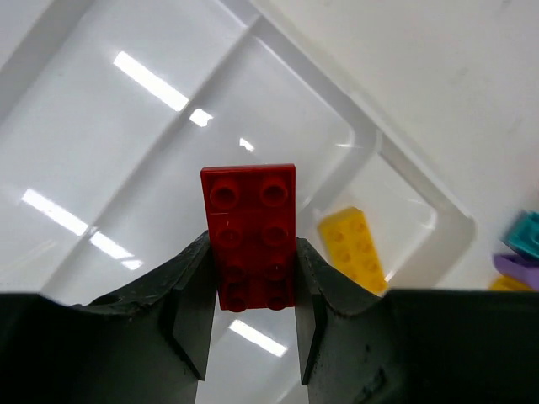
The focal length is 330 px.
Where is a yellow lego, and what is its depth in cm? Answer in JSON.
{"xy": [343, 231], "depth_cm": 22.5}
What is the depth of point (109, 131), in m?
0.205
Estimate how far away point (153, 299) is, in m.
0.074
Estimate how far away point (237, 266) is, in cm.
13.2
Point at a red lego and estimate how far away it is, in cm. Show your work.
Position in the image: (249, 199)
Edges: (211, 240), (295, 236)
Size in pixels = √((295 − 211)² + (240 − 236)²) = 84 px
True size ≈ 3.3 cm
Distance from the camera = focal length × true size ÷ size in pixels = 330 × 3.3 ÷ 84 = 13.0 cm
